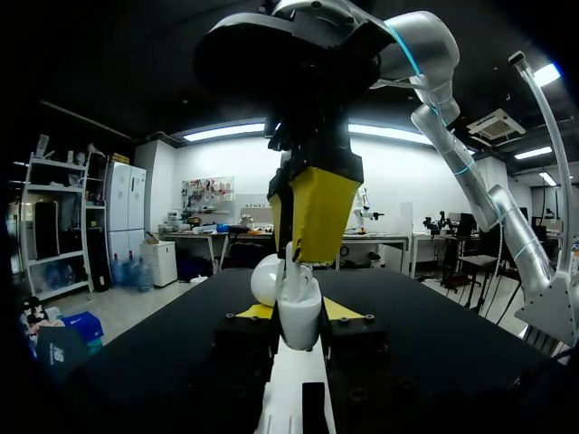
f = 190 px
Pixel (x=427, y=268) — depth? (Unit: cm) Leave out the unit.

316

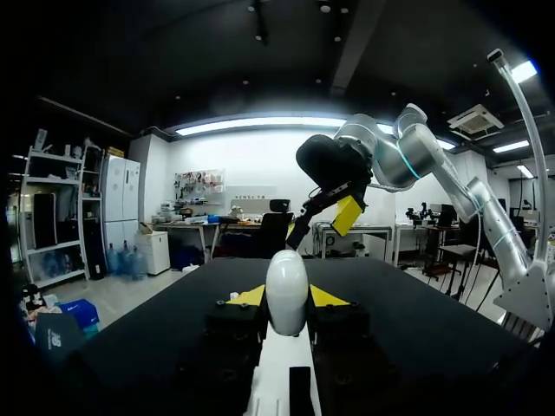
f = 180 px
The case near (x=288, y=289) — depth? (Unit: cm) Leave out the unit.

9

